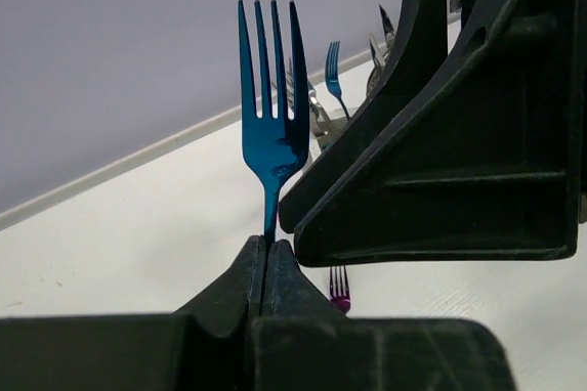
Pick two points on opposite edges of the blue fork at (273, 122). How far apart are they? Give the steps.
Physical size ≈ 2.3 cm
Edges: (242, 123), (310, 121)
Size in pixels = sqrt((310 - 242)^2 + (123 - 121)^2) = 68 px
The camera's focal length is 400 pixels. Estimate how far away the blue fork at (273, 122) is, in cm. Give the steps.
Depth = focal length * physical size / size in pixels = 400 * 2.3 / 68 = 13.5 cm
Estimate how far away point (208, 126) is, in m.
0.682
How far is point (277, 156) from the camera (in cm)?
13.9
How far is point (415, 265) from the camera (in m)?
0.496
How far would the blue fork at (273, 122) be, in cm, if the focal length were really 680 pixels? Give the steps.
Depth = focal length * physical size / size in pixels = 680 * 2.3 / 68 = 23.0 cm
